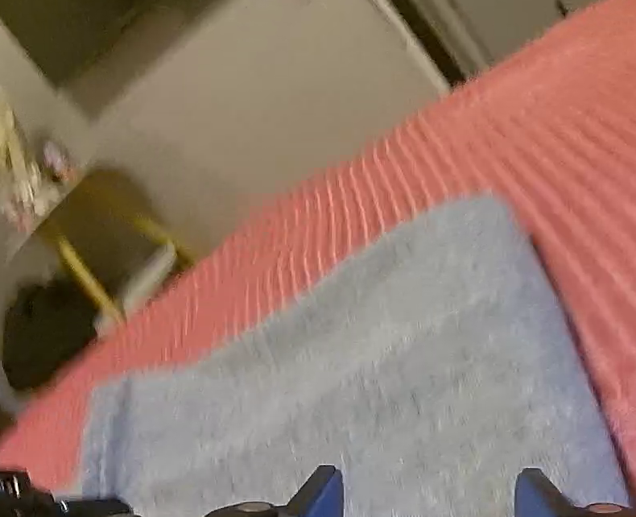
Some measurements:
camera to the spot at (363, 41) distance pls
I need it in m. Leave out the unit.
1.742
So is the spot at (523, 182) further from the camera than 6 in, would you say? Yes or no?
yes
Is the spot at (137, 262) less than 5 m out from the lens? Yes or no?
yes
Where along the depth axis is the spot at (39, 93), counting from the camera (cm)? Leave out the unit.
185.7
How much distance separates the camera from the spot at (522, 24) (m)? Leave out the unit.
1.239
